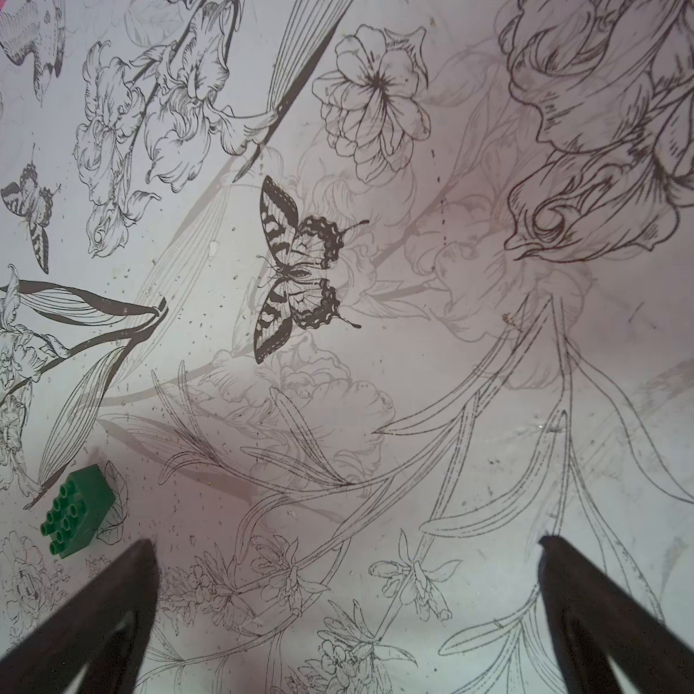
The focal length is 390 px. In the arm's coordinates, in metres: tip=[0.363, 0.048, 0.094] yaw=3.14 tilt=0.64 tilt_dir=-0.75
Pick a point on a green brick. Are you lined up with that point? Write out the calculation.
Green brick: at (84, 499)
Where the gripper would land if lowered straight down: (444, 455)
Error right in the image ≈ -0.252 m
Error up in the image ≈ -0.065 m
Image right, in the arm's axes = (cos(yaw), sin(yaw)) = (cos(3.14), sin(3.14)) = (-1.000, 0.002)
Image up, in the arm's axes = (-sin(yaw), cos(yaw)) = (-0.002, -1.000)
Move = error right · image right + error up · image up = -0.252 · (-1.000, 0.002) + (-0.065) · (-0.002, -1.000) = (0.252, 0.064) m
Target = tip + move = (0.363, 0.048) + (0.252, 0.064) = (0.615, 0.112) m
Distance to move = √(0.252² + 0.064²) = 0.260 m
Lined up (within 0.02 m)? 0.260 ≥ 0.02, so no
